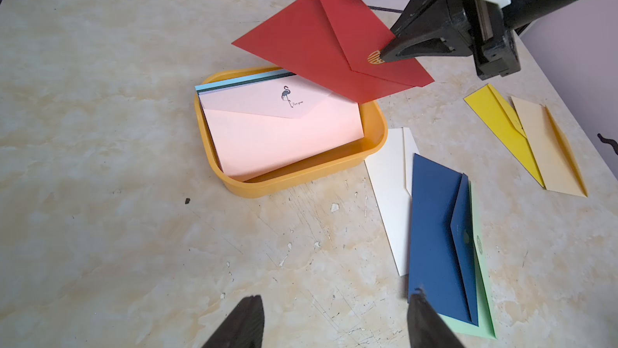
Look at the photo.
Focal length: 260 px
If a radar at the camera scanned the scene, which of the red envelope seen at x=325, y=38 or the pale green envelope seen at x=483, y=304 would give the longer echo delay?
the pale green envelope
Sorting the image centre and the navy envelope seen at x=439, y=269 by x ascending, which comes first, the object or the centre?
the centre
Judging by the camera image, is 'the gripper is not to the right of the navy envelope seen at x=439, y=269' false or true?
true
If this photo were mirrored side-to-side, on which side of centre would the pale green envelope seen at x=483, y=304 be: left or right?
left
